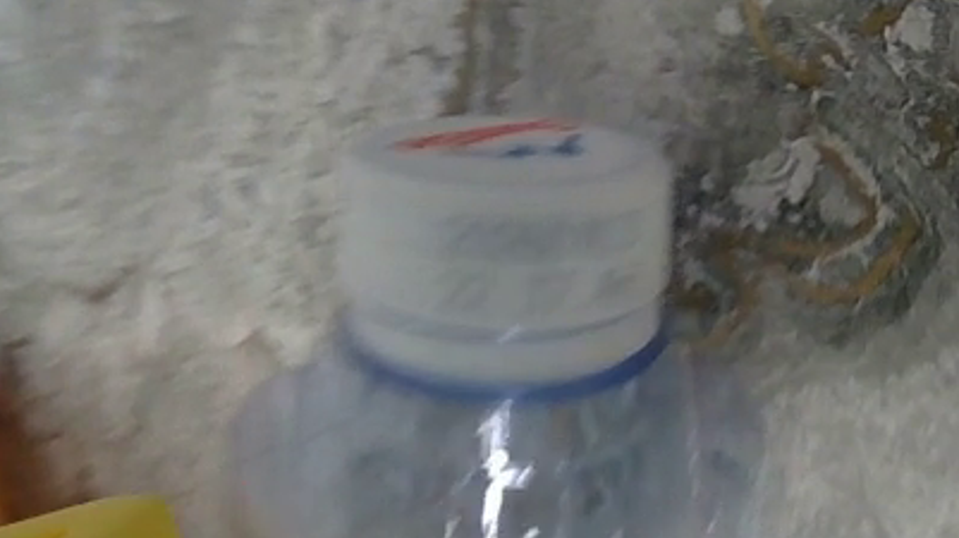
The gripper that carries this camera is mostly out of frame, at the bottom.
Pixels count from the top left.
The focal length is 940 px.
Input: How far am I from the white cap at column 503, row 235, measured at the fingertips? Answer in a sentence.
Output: The separation between the fingertips and the white cap at column 503, row 235 measures 3.1 centimeters.
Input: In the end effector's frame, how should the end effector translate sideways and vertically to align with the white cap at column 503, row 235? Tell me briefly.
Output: Move 1.0 centimeters to the left and 2.6 centimeters up.
